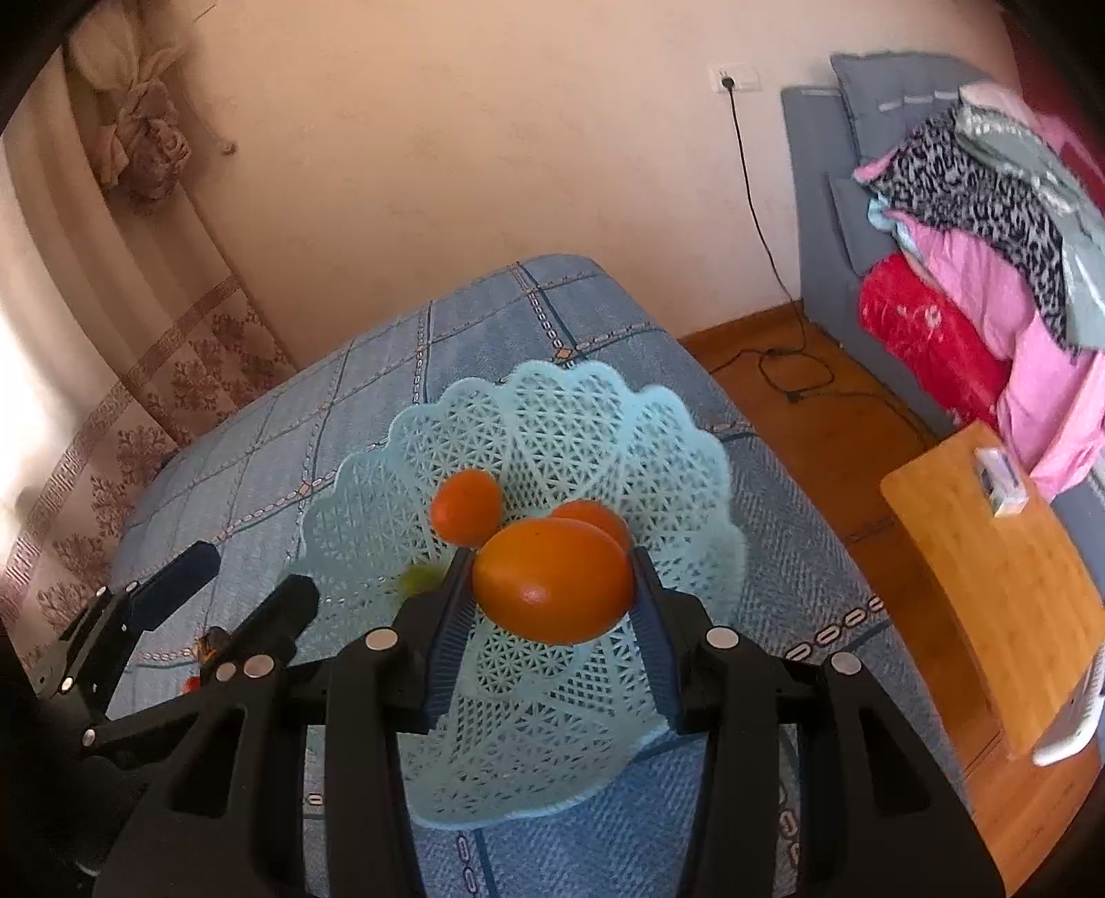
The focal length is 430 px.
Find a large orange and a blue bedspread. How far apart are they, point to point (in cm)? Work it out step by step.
Large orange: at (554, 581), depth ≈ 9.8 cm
Blue bedspread: at (239, 490), depth ≈ 36.7 cm
Gap across the image ≈ 33.1 cm
Depth gap = 36.7 − 9.8 = 26.9 cm
Distance = √(gap across the image² + depth gap²) = √(33.1² + 26.9²) = 42.7 cm
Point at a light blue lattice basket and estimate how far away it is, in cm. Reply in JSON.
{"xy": [543, 724], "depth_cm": 13.6}
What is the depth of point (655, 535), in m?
0.176
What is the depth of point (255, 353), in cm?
100.3
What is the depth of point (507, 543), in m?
0.107
